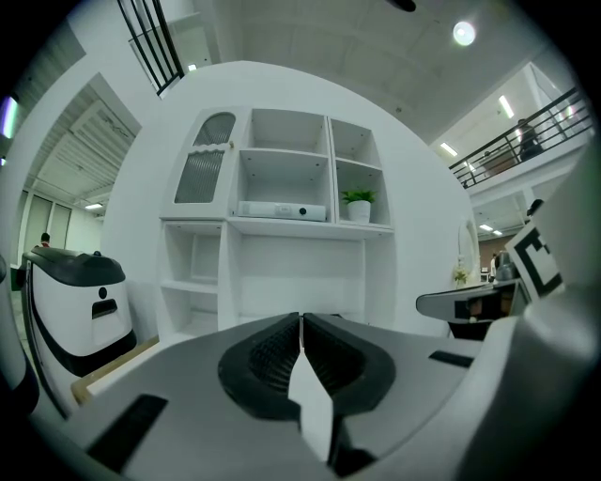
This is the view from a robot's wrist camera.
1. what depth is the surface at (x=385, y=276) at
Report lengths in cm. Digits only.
61.2
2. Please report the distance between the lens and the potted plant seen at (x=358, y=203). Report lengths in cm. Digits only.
57.3
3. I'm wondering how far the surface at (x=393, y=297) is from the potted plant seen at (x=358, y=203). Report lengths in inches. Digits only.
17.7
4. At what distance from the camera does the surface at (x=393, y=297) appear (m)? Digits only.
0.544
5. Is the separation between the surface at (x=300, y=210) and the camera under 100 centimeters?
yes
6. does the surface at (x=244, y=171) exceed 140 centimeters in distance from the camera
no
